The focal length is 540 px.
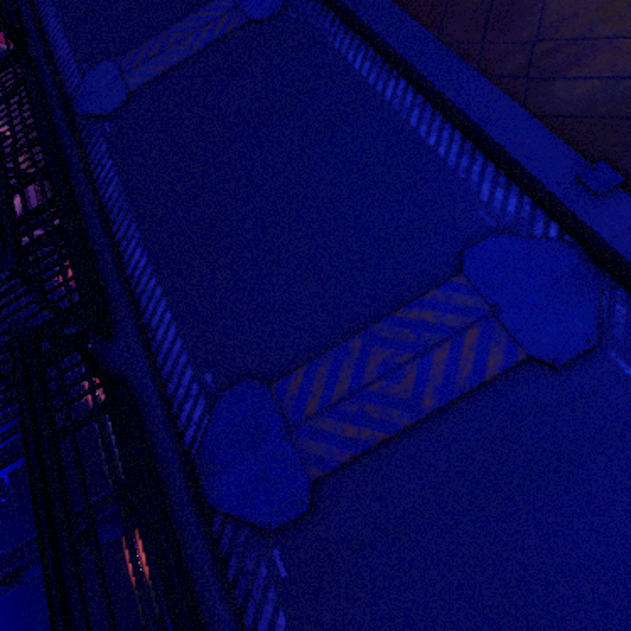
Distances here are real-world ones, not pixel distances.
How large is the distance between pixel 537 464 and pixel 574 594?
2.24ft

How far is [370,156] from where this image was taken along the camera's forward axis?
482 centimetres

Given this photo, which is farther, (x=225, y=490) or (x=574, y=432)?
(x=225, y=490)

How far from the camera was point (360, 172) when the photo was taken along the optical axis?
477cm

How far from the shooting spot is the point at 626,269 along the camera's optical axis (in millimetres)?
3723

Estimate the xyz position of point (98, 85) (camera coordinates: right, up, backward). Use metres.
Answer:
(-2.72, 2.89, -6.37)

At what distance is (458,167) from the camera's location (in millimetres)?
4523

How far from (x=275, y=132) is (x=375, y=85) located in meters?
1.07

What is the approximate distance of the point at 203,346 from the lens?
443 cm

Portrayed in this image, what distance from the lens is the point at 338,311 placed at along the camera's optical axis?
425cm

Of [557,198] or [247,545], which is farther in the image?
[557,198]

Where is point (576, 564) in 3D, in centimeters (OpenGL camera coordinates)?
(143, -136, -323)

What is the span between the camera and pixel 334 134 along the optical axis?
5042 mm

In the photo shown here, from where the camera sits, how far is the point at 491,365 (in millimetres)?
3758

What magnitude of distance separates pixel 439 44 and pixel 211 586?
4850 millimetres

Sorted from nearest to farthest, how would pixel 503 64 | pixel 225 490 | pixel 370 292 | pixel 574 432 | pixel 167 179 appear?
pixel 574 432 → pixel 225 490 → pixel 370 292 → pixel 503 64 → pixel 167 179

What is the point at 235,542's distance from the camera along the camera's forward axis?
12.2 feet

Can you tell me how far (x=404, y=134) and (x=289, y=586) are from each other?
371 centimetres

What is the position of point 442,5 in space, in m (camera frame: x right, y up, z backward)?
(1.26, 3.10, -5.24)

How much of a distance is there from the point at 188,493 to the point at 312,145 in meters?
3.23

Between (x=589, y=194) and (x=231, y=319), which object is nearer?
(x=589, y=194)

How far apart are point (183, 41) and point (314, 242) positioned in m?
3.62

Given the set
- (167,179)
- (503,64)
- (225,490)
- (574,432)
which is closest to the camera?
(574,432)
